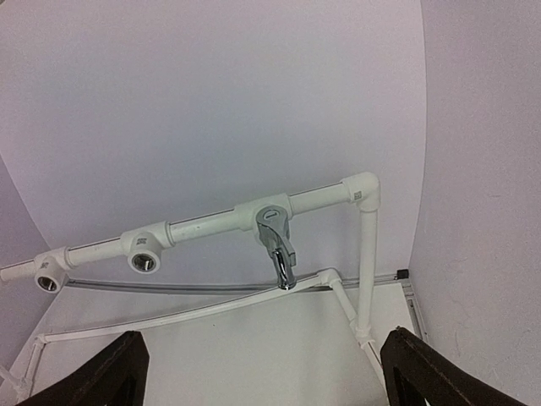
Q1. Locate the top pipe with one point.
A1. 204,223

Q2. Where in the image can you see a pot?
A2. I'd need a view that shows the pot, and this one doesn't.

